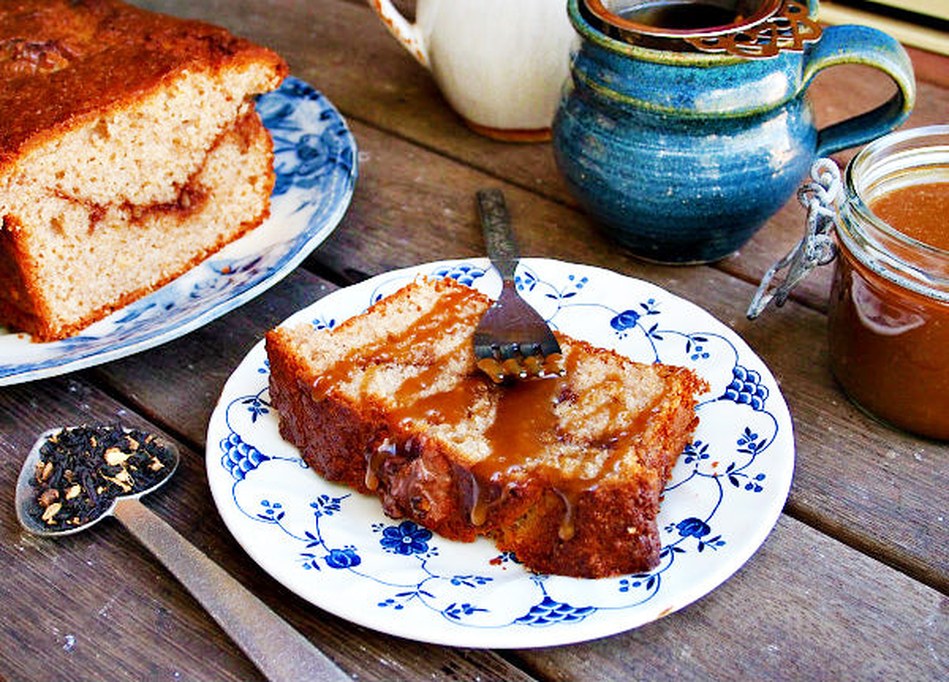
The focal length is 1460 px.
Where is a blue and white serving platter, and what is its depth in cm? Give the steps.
Location: (478, 573)
Endpoints: (226, 526), (791, 435)
Size in the image = sqrt((791 - 226)^2 + (526 - 435)^2) = 572 px
True size ≈ 16.3 cm
Depth = focal length * true size / size in the image = 1460 * 16.3 / 572 = 41.6 cm
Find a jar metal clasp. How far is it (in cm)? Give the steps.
Location: (810, 242)
Endpoints: (753, 318), (835, 163)
Size in the image = sqrt((835 - 753)^2 + (318 - 163)^2) = 175 px
True size ≈ 5.6 cm
Depth = focal length * true size / size in the image = 1460 * 5.6 / 175 = 46.7 cm
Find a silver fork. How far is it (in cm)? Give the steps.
Location: (511, 314)
Endpoints: (487, 190), (524, 377)
Size in the image = sqrt((524 - 487)^2 + (377 - 190)^2) = 191 px
True size ≈ 5.9 cm
Depth = focal length * true size / size in the image = 1460 * 5.9 / 191 = 45.1 cm
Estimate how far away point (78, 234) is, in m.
0.514
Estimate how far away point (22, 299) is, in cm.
50.5
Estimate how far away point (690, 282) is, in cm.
52.3
